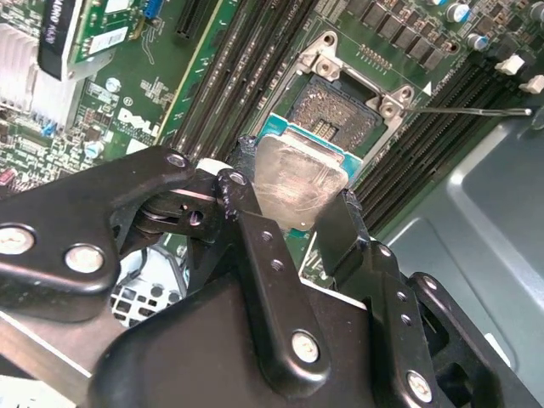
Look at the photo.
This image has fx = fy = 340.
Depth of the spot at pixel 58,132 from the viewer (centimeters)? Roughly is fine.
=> 21
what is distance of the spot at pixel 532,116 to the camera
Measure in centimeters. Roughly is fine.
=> 19
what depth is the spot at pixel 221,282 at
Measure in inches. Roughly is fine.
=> 3
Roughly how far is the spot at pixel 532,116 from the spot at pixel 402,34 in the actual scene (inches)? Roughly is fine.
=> 4
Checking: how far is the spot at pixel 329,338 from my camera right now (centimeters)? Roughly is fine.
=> 8
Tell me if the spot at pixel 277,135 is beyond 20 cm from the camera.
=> No.
